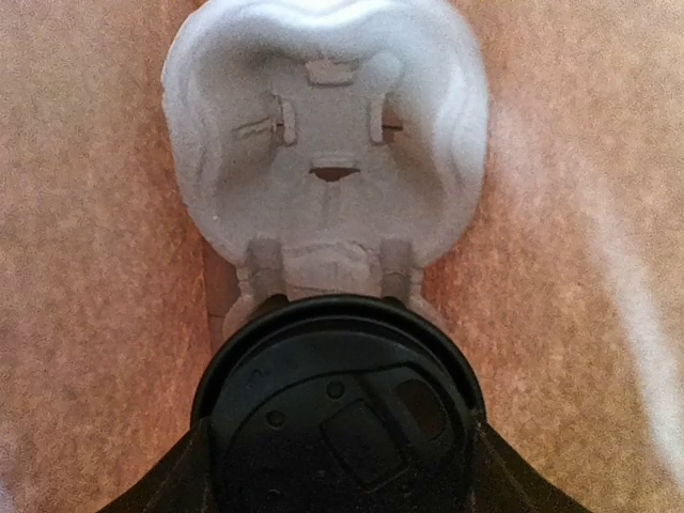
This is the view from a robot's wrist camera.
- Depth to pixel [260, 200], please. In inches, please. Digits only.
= 5.5
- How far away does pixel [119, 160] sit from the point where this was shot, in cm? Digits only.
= 10.0
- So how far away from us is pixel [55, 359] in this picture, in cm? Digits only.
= 6.6
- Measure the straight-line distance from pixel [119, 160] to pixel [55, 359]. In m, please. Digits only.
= 0.063
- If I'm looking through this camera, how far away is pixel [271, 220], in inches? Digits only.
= 5.6
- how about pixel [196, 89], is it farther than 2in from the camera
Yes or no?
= Yes.
